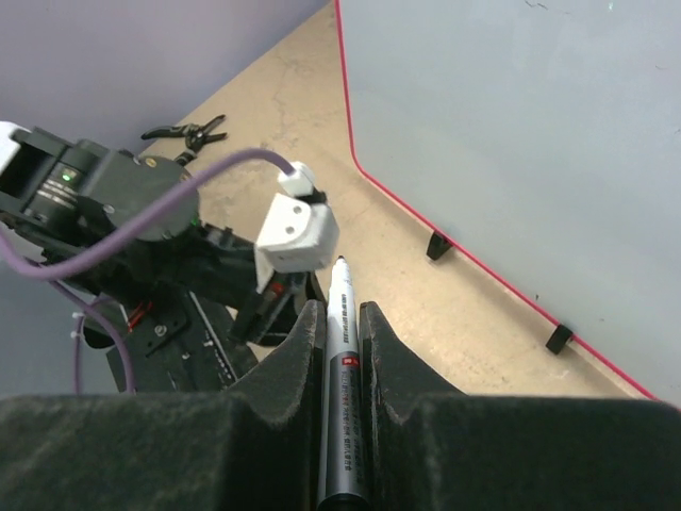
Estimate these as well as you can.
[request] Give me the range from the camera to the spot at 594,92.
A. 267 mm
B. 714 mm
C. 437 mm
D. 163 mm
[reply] A. 267 mm
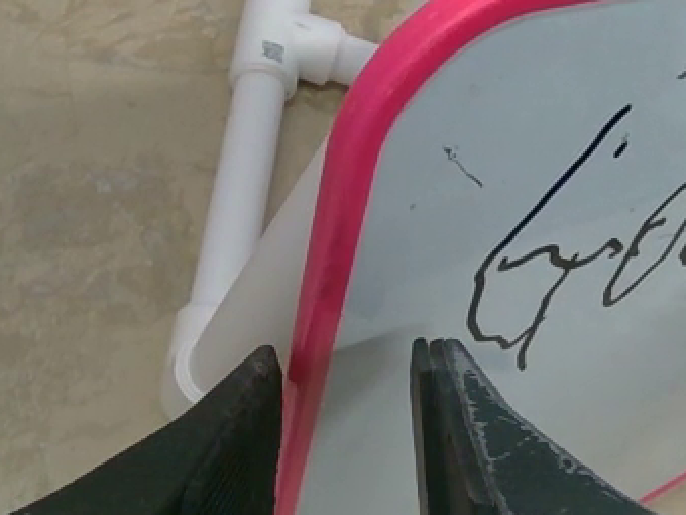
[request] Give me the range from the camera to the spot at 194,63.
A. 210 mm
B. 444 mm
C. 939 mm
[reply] B. 444 mm
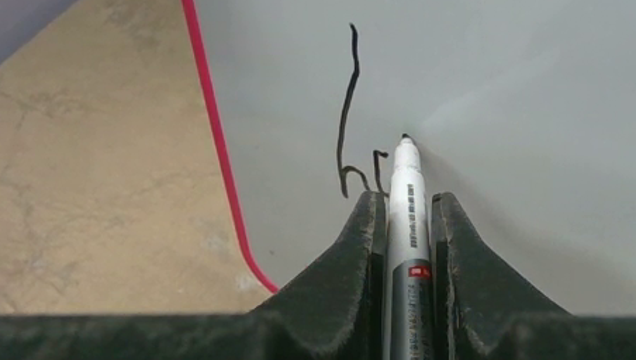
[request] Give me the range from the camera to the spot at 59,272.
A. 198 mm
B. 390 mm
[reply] B. 390 mm
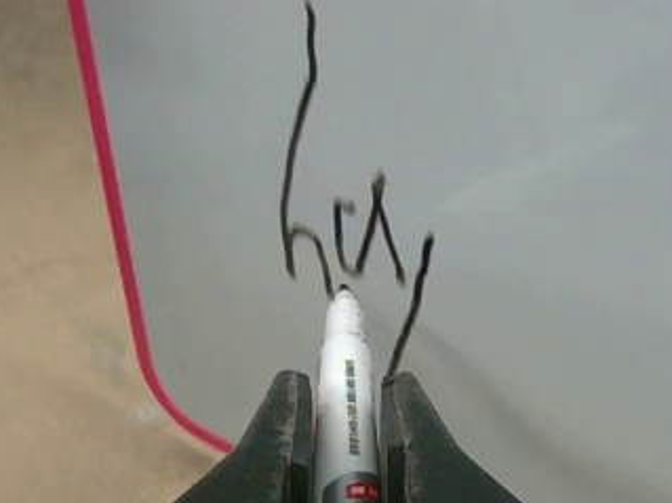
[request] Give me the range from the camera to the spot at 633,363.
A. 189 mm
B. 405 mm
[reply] A. 189 mm
